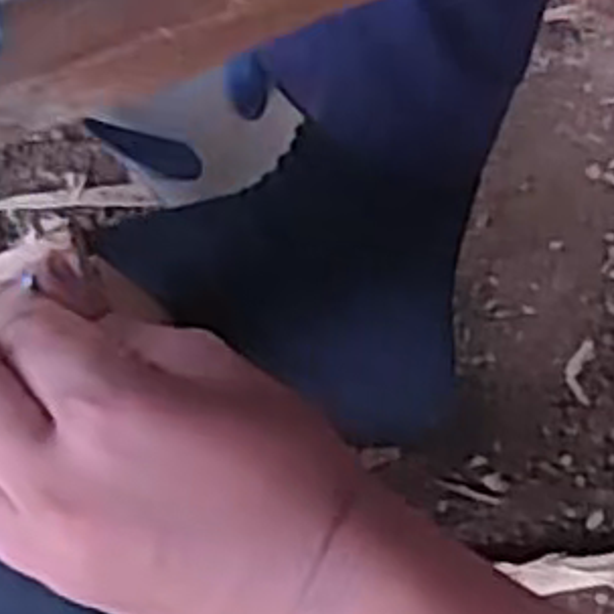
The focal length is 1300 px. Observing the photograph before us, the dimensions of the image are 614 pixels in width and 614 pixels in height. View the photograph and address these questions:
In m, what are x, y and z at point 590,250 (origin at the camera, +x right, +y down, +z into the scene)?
(0.133, -0.028, 0.632)

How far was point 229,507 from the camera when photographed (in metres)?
0.32

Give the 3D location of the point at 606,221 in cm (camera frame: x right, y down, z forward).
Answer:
(14.2, -4.1, 63.6)

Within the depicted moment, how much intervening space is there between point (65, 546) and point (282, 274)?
0.20 metres

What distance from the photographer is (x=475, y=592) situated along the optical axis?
0.31 metres

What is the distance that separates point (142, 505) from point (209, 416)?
2.7cm

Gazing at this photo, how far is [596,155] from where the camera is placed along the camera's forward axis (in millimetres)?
644

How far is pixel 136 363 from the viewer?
323 millimetres

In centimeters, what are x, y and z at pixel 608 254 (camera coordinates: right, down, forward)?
(14.1, -2.6, 63.2)

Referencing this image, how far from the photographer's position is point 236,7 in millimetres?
250

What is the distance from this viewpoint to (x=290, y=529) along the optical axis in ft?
1.06

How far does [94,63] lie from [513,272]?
0.41m

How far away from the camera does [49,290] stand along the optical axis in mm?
357

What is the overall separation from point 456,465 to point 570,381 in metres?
0.06

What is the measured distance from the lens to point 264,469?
0.33 metres

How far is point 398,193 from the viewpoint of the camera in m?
0.49
